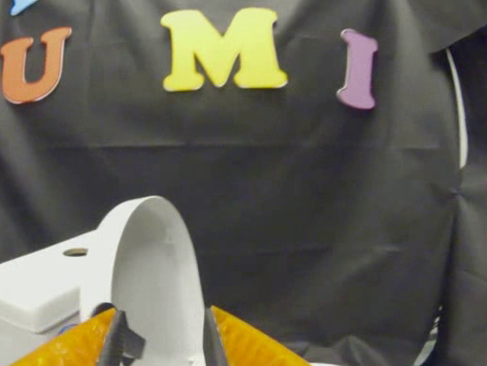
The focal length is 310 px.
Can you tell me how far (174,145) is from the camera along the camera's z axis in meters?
0.985

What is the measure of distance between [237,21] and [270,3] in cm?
15.5

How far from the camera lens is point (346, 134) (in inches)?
38.72

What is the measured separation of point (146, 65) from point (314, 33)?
58.8 cm

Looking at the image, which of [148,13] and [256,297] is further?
[256,297]

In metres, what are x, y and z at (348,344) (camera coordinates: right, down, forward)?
(0.483, 0.743, 1.055)

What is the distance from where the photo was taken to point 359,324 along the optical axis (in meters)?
1.035

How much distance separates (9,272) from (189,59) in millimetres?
877

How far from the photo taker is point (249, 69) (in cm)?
91.9

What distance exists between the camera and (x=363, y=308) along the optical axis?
3.373ft

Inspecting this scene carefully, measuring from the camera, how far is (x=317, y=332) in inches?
42.23

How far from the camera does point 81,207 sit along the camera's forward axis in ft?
3.276

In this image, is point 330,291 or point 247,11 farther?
point 330,291

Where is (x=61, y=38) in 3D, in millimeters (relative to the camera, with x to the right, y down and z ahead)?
(-621, -620, 852)

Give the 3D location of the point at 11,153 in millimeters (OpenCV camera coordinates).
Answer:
(-840, -136, 892)

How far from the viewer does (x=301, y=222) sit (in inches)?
40.70

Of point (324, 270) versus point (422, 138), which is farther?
point (324, 270)

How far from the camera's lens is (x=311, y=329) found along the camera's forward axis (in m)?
1.077

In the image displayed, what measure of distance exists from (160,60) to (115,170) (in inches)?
18.11

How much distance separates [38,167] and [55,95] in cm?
32.1

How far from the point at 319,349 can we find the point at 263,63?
1240 mm
